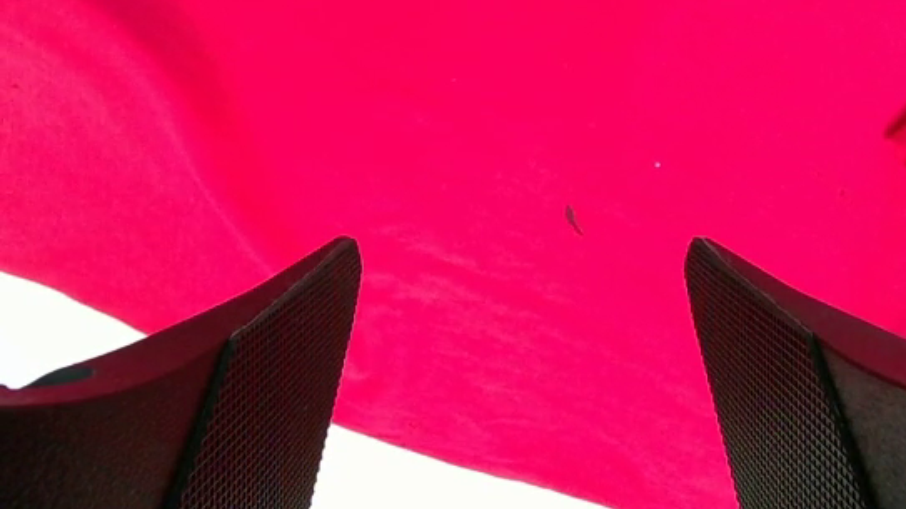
the crimson cloth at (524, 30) forward offset from the jaw tips along the tool axis: 15.0 centimetres
